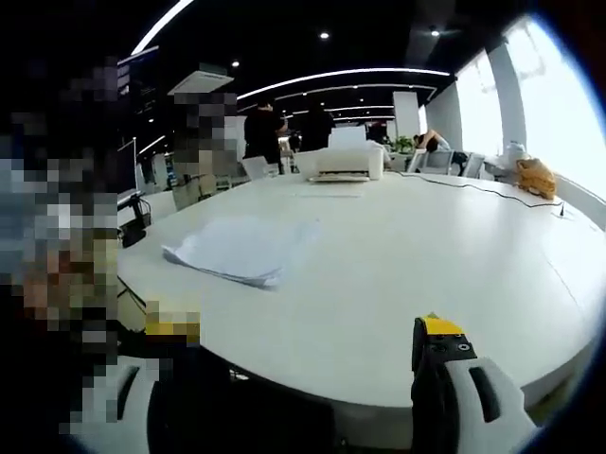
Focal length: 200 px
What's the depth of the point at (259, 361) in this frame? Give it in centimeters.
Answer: Approximately 15.0 cm.
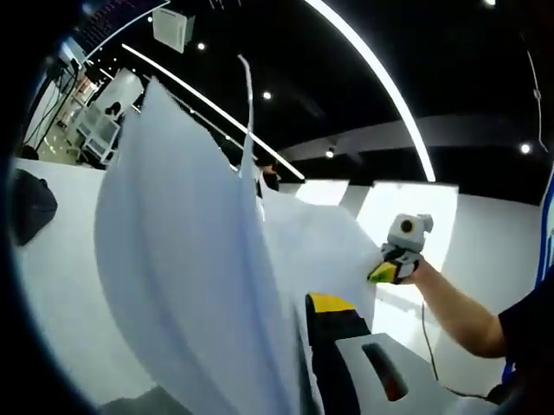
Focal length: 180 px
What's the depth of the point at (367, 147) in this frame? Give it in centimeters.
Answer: Approximately 271.9 cm.
